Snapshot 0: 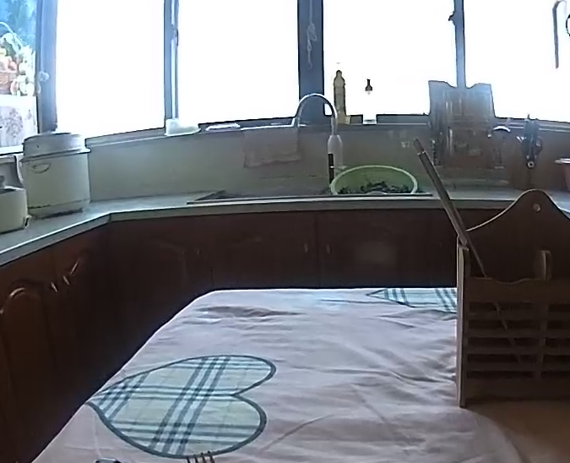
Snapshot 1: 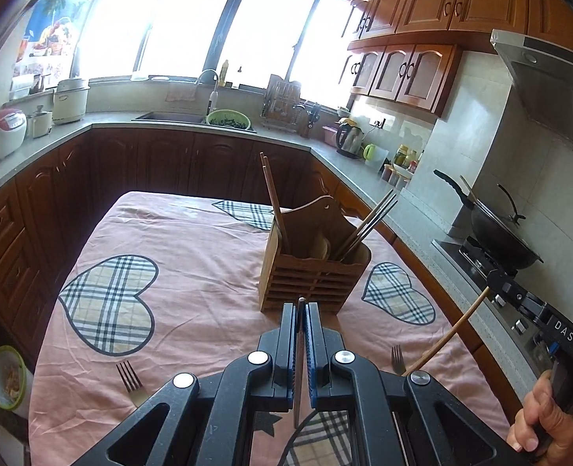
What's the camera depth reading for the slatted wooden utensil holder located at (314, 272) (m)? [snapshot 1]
0.38 metres or so.
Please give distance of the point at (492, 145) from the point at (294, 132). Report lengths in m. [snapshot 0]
Straight line: 0.75 metres.
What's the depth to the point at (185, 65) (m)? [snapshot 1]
Approximately 1.52 metres.
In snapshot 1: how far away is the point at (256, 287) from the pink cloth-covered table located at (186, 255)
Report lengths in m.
The distance is about 0.16 metres.
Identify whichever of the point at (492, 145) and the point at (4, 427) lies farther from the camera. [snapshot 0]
The point at (492, 145) lies farther out.
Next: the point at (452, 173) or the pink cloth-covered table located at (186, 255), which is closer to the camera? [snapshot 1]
Should be the pink cloth-covered table located at (186, 255).
